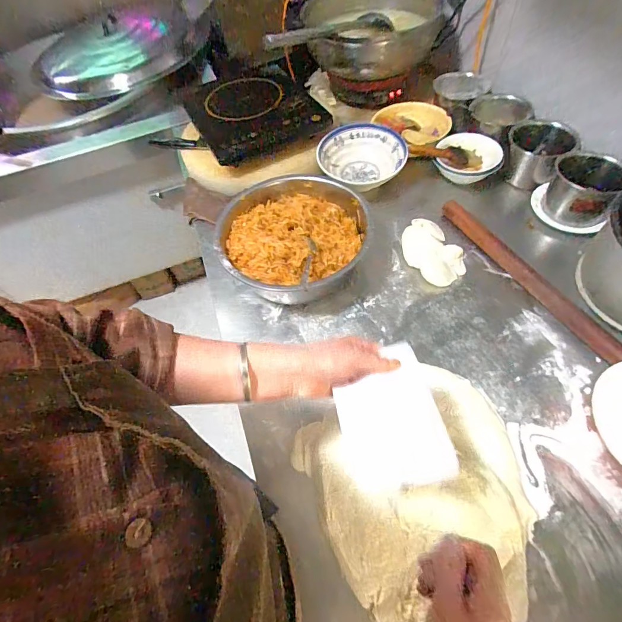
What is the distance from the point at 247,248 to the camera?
2.283 feet

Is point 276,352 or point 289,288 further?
point 289,288

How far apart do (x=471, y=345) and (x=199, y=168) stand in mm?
759

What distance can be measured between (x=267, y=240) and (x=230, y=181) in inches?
12.13

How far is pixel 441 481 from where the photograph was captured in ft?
1.499

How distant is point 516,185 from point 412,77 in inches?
19.31

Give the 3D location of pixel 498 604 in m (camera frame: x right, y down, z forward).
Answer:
(0.131, 0.205, 0.261)

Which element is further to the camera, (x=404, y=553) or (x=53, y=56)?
(x=53, y=56)

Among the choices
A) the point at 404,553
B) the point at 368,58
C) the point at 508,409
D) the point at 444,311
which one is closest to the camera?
the point at 404,553

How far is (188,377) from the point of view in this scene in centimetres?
35.7

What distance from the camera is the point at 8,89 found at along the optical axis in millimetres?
1355

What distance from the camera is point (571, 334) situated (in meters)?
0.633

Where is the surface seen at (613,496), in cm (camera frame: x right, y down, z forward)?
(40.4, 24.7, 49.8)

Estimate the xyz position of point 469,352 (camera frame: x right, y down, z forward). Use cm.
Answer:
(27.1, 7.2, 64.1)

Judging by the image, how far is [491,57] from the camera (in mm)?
1008

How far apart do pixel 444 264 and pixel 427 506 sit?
45.5 centimetres

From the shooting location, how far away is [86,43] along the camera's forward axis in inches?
53.07

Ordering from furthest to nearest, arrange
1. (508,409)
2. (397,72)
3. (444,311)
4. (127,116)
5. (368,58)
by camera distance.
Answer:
(127,116) → (397,72) → (368,58) → (444,311) → (508,409)

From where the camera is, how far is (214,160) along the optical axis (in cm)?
94.0

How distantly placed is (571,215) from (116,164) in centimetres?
129.9

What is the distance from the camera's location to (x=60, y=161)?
1200 millimetres

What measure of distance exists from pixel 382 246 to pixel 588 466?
50.0cm
